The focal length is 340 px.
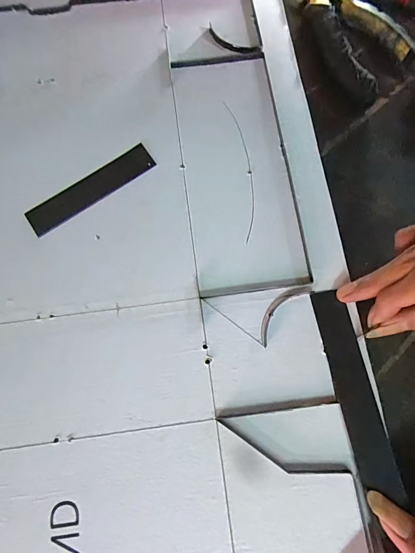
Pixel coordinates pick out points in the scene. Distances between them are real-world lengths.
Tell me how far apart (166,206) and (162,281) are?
5.9cm

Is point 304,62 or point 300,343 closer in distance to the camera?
point 300,343

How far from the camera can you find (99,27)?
30.1 cm

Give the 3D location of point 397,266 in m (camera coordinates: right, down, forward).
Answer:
(0.117, -0.006, 0.212)

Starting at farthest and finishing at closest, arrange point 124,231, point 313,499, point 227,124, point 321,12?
point 321,12
point 227,124
point 124,231
point 313,499

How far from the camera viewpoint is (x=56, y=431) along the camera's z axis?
221 mm

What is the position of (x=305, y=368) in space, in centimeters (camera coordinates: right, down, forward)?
(6.6, 6.2, 23.0)

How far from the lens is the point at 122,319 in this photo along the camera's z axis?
9.41 inches

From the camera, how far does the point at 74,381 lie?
0.758 ft

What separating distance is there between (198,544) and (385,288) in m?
0.194

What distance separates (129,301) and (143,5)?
0.268 meters

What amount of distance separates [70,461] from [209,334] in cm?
11.8

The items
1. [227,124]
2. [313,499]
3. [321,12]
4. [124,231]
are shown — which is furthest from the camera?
[321,12]

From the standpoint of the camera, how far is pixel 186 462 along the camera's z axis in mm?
217

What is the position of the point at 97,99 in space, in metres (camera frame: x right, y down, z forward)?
(-0.093, -0.150, 0.289)

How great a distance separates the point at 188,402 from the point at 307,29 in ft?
1.090

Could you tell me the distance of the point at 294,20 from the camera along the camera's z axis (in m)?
0.312

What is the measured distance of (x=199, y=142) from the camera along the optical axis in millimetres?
273

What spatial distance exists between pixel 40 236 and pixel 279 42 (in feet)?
0.850

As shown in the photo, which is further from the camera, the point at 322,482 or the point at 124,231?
the point at 124,231

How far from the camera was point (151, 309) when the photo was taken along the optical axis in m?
0.240

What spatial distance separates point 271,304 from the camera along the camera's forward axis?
241mm

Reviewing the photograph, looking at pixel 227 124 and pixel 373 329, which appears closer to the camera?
pixel 373 329
